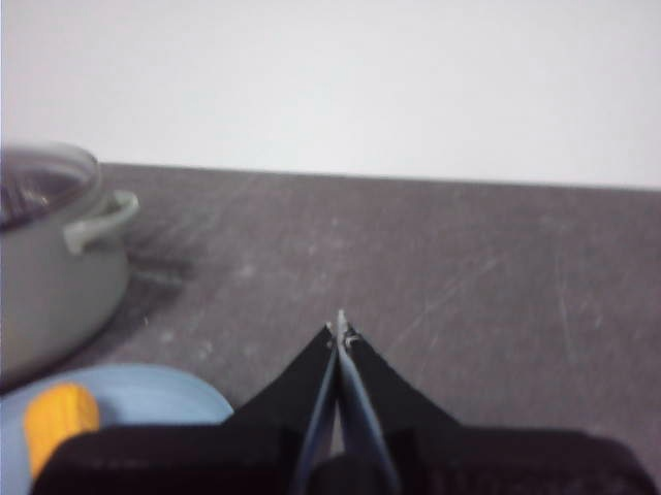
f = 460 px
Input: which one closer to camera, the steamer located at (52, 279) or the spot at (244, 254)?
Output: The steamer located at (52, 279) is closer.
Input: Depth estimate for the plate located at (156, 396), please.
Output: I'd say 34.3 cm.
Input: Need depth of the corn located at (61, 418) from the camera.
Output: Somewhere near 28.7 cm.
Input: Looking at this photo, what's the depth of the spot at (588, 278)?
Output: Estimated at 50.1 cm.
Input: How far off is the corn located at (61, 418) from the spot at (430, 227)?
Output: Best guess: 45.6 cm.
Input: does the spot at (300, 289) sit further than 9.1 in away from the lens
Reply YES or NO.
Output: YES
